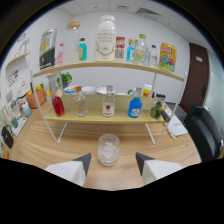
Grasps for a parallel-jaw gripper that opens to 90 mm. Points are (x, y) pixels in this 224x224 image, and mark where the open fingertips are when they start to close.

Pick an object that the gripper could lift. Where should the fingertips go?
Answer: [[95, 145], [122, 147]]

